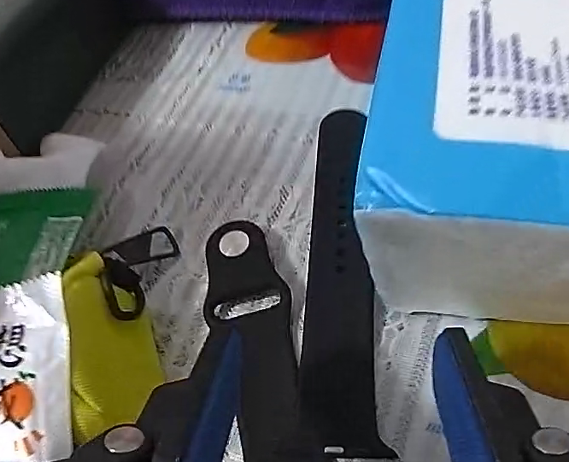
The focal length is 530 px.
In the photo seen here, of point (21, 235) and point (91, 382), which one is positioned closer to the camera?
point (91, 382)

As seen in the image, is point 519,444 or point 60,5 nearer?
point 519,444

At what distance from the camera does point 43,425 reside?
0.392 ft

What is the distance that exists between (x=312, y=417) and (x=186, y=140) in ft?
0.427

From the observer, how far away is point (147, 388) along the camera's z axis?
146 mm

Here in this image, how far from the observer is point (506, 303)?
13.3 cm

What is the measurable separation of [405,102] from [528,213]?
0.140 ft

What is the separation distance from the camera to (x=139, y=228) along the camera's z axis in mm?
196

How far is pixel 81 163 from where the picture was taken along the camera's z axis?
7.64 inches

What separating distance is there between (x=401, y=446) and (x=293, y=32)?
0.193 metres

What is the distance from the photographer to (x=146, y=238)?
0.615 feet

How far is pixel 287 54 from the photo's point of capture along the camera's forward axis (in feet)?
0.773

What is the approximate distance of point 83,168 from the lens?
0.193 meters

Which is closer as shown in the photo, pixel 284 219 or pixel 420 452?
pixel 420 452

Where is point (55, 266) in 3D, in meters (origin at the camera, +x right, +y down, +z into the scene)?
(-0.073, 0.012, 0.156)

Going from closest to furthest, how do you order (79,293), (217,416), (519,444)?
1. (519,444)
2. (217,416)
3. (79,293)

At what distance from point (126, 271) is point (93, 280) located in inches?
0.53

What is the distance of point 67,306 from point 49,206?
0.054 meters

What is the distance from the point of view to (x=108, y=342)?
0.143 meters

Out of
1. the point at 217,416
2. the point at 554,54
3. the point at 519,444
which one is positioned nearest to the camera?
the point at 519,444

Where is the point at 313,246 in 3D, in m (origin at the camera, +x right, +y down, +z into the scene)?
(0.010, 0.005, 0.173)

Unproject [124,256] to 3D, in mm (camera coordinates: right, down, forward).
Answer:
(-58, 10, 184)

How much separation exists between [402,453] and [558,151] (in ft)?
0.286
